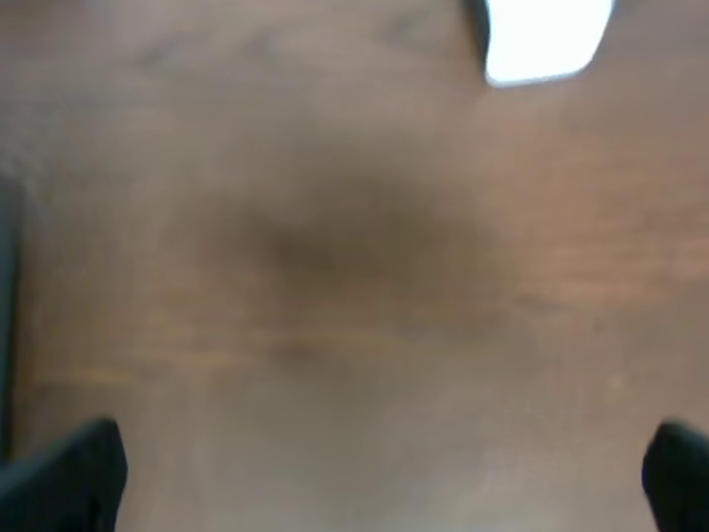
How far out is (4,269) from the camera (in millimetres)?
350

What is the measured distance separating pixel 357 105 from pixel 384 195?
8.2cm

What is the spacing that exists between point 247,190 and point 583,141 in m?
0.253

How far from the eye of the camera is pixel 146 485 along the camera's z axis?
12.53 inches

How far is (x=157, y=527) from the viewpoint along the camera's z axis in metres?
0.310

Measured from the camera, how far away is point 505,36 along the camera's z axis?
38.3cm

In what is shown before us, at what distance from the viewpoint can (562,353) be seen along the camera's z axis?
13.46 inches

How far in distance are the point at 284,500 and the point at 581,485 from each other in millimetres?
171

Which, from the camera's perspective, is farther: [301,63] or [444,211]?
[301,63]

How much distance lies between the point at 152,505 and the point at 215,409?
2.39 inches

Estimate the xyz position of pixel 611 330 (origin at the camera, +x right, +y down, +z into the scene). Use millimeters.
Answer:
(167, 42, 347)

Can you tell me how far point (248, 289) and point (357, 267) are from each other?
72mm

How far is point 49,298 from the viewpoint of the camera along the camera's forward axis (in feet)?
1.195

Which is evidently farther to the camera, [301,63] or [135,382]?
[301,63]

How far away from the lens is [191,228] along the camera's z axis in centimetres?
38.2

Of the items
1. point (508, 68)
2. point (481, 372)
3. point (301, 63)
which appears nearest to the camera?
point (481, 372)

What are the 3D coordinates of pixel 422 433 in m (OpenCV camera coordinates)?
(0.041, 0.099, 0.326)

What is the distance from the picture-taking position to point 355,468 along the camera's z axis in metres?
0.319

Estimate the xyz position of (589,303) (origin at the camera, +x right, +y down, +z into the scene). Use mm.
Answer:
(156, 24, 355)

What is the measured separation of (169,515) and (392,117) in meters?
0.304

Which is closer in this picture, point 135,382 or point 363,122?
point 135,382

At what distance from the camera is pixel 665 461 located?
0.087 m

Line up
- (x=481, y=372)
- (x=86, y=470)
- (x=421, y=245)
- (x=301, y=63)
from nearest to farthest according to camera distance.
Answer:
(x=86, y=470)
(x=481, y=372)
(x=421, y=245)
(x=301, y=63)
